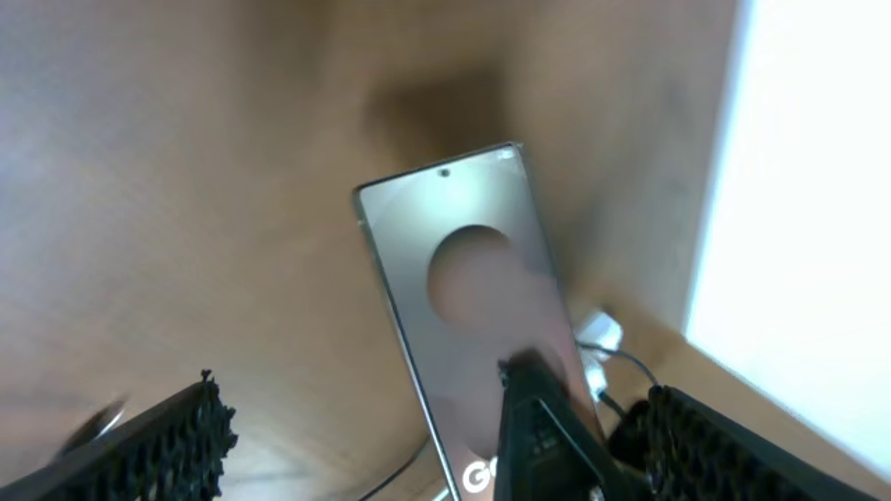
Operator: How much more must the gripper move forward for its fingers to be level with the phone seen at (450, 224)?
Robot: Around 3.7in forward.
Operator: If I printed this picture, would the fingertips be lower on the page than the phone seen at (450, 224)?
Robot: Yes.
